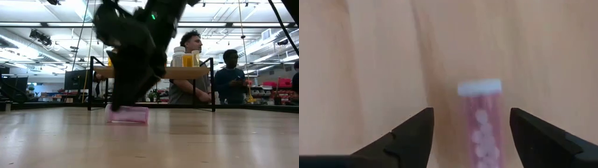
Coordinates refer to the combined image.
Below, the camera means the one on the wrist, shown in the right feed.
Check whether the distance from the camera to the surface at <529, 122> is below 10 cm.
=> yes
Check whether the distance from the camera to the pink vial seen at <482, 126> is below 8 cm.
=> no
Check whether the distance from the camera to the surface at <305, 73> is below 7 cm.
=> no
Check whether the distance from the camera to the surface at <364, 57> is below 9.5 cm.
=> no
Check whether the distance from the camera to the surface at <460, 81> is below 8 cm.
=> no
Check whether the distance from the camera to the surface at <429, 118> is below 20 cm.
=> yes
